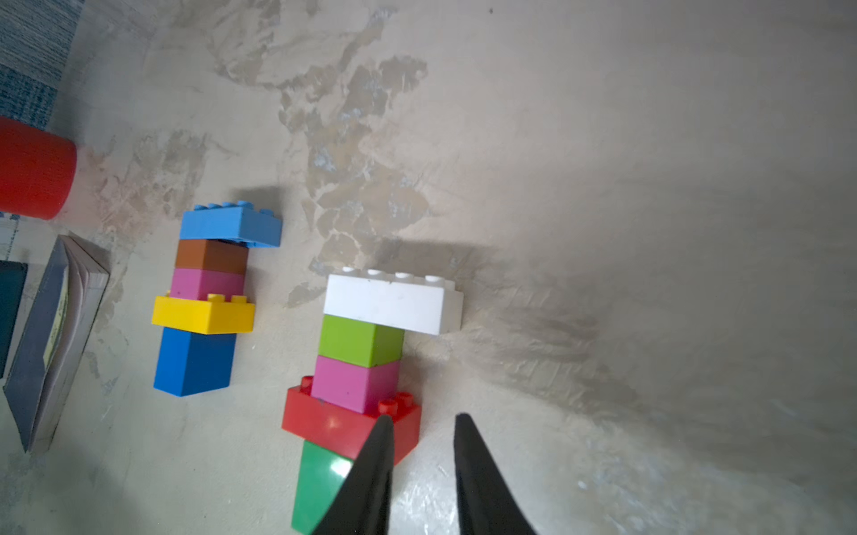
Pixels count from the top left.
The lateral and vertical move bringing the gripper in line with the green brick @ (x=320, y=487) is 5 cm left and 7 cm down.
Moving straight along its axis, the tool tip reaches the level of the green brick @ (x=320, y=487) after 2 cm.
